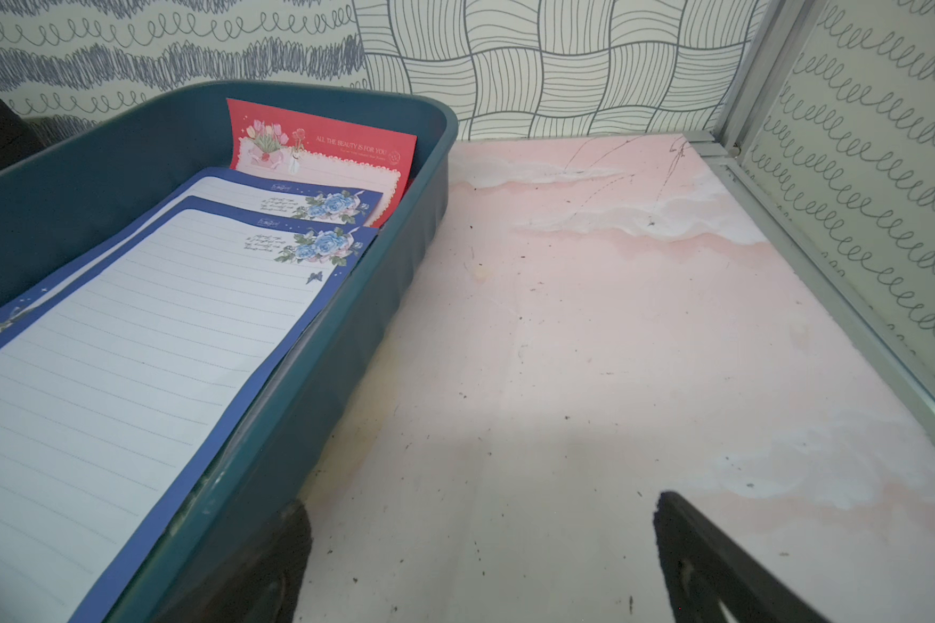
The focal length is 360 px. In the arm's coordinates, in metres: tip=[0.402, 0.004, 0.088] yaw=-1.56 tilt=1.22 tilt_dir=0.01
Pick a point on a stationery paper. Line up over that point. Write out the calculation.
Stationery paper: at (288, 145)
Spot straight below the gripper: (480, 569)
Offset right in the picture ≈ -0.165 m
Offset up in the picture ≈ 0.280 m
Picture right, in the arm's axes = (cos(yaw), sin(yaw)) = (cos(-1.56), sin(-1.56)) = (0.011, -1.000)
Picture up, in the arm's axes = (-sin(yaw), cos(yaw)) = (1.000, 0.011)
Move = offset right · picture right + offset up · picture up = -0.165 · (0.011, -1.000) + 0.280 · (1.000, 0.011) = (0.278, 0.168) m
Goal = tip + move = (0.402, 0.004) + (0.278, 0.168) = (0.680, 0.172) m
Length of the move = √(0.278² + 0.168²) = 0.325 m
Lined up before moving (within 0.02 m)? 0.325 ≥ 0.02, so no
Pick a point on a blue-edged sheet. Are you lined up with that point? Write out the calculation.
Blue-edged sheet: at (125, 362)
Spot straight below the gripper: (480, 569)
Offset right in the picture ≈ -0.199 m
Offset up in the picture ≈ 0.089 m
Picture right, in the arm's axes = (cos(yaw), sin(yaw)) = (cos(-1.56), sin(-1.56)) = (0.011, -1.000)
Picture up, in the arm's axes = (-sin(yaw), cos(yaw)) = (1.000, 0.011)
Move = offset right · picture right + offset up · picture up = -0.199 · (0.011, -1.000) + 0.089 · (1.000, 0.011) = (0.087, 0.200) m
Goal = tip + move = (0.402, 0.004) + (0.087, 0.200) = (0.489, 0.204) m
Length of the move = √(0.087² + 0.200²) = 0.218 m
Lined up (within 0.02 m)? 0.218 ≥ 0.02, so no
